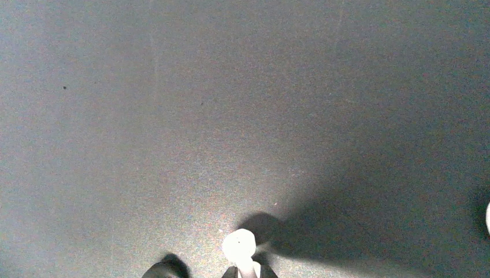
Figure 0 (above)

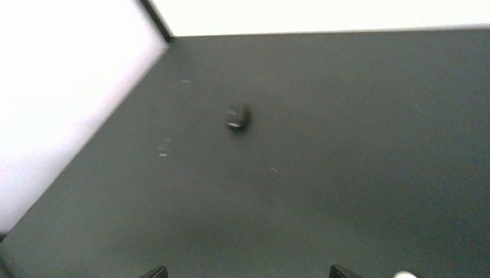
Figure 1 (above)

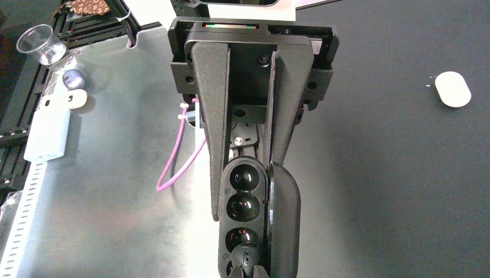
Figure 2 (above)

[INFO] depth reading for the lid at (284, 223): 4.4 inches.
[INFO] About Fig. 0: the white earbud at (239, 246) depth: 4.5 inches.
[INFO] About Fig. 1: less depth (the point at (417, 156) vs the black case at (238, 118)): The point at (417, 156).
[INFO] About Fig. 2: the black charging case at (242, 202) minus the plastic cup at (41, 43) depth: -18.6 inches.
